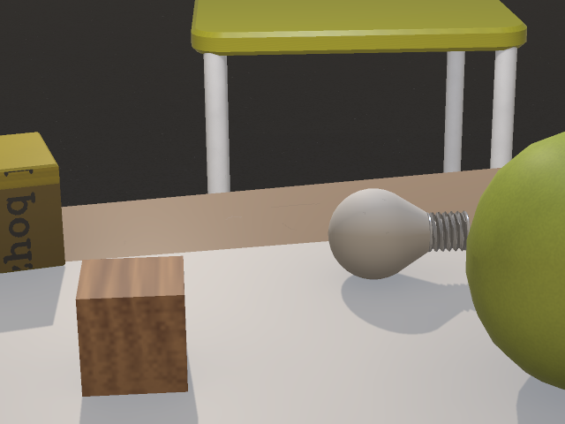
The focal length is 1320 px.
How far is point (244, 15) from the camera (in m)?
1.783
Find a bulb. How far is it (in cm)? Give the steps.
Pixel: (389, 233)
Edge pixels: (389, 276), (405, 200)
Size in the image = sqrt((405 - 389)^2 + (276 - 200)^2) = 78 px
Physical size ≈ 2.6 cm
Depth = focal length * physical size / size in the image = 1320 * 2.6 / 78 = 44.0 cm
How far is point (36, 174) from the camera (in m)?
0.451
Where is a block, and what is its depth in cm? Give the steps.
Pixel: (131, 326)
Edge pixels: (128, 257), (134, 393)
Size in the image = sqrt((134 - 128)^2 + (393 - 257)^2) = 136 px
Physical size ≈ 4.1 cm
Depth = focal length * physical size / size in the image = 1320 * 4.1 / 136 = 39.8 cm
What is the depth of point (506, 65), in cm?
170.7
